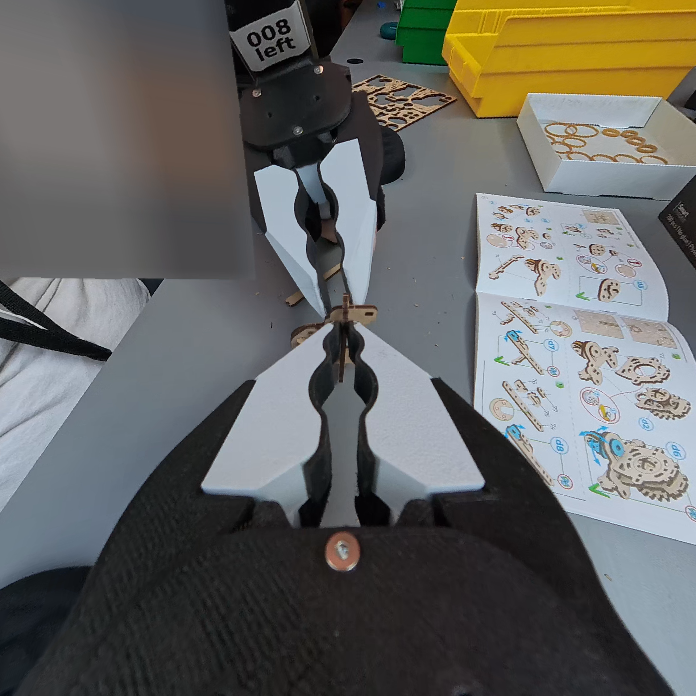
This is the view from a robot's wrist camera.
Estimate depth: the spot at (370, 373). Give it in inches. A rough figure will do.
It's roughly 4 inches from the lens.

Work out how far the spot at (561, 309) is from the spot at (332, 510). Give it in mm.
222 millimeters or so.

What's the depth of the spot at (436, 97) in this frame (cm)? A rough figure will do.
It's about 47 centimeters away.

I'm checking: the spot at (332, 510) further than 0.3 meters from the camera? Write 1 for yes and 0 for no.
0

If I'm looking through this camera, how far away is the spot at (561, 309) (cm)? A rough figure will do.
Roughly 23 centimeters.

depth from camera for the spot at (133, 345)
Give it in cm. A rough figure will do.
22 centimeters or so.

